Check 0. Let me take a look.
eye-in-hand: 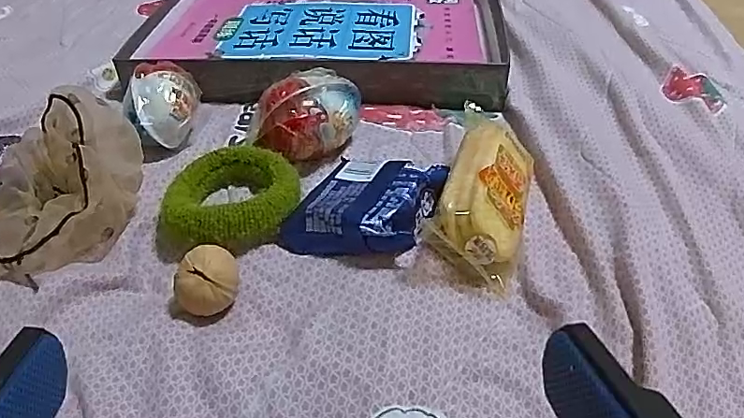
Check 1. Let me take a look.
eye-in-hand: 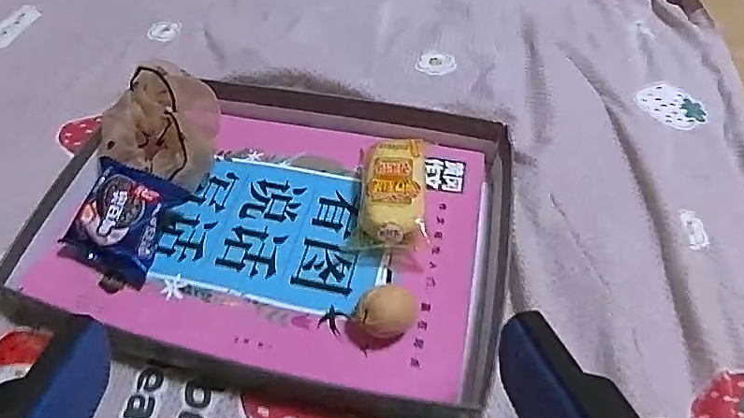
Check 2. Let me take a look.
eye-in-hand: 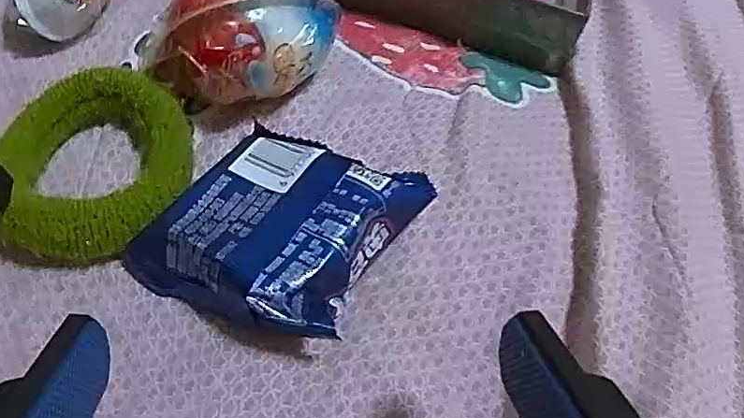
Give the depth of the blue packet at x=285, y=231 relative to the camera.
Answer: approx. 15.7 centimetres
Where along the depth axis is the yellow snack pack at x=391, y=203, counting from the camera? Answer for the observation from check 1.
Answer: approx. 36.0 centimetres
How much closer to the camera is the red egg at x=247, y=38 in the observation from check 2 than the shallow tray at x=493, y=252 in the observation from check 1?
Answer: 16.0 centimetres
